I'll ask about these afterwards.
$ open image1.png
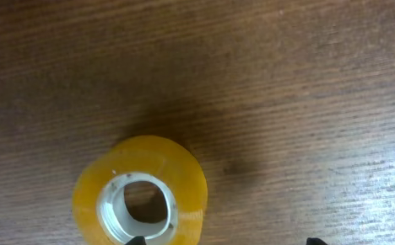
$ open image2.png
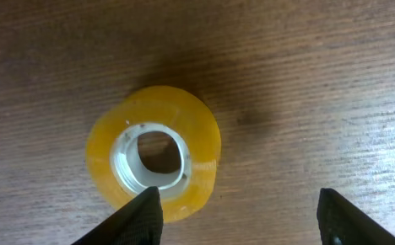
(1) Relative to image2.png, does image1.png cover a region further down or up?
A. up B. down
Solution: A
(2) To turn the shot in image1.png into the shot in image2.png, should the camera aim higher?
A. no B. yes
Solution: A
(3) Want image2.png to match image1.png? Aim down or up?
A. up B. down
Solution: A
